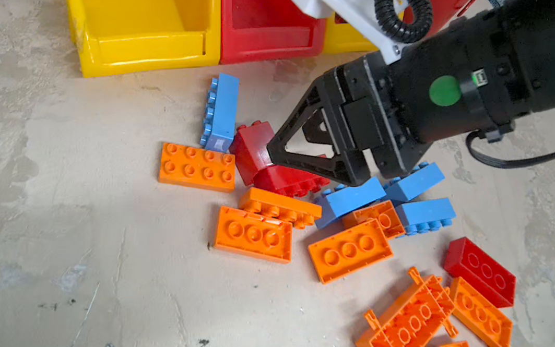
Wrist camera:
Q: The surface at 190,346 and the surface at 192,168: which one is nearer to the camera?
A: The surface at 190,346
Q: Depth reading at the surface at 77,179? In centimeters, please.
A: 25.7 centimetres
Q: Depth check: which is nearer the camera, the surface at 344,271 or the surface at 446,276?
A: The surface at 344,271
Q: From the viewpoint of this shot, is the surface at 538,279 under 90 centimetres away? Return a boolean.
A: True
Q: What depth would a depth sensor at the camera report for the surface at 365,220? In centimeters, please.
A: 33.2 centimetres
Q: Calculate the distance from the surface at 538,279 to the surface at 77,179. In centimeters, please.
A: 48.4 centimetres
